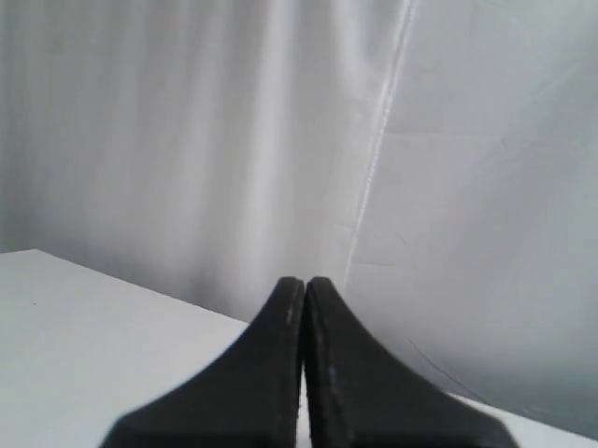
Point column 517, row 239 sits 0.74 m from the camera.
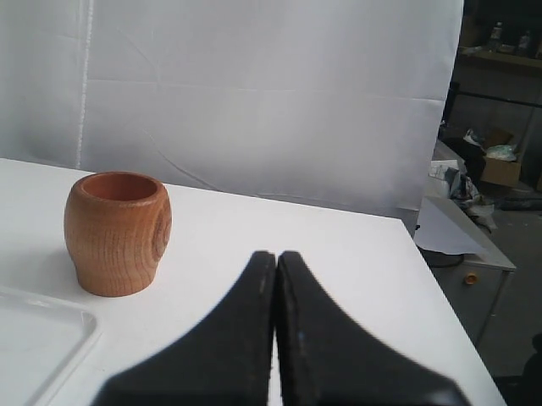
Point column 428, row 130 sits 0.77 m from the camera.
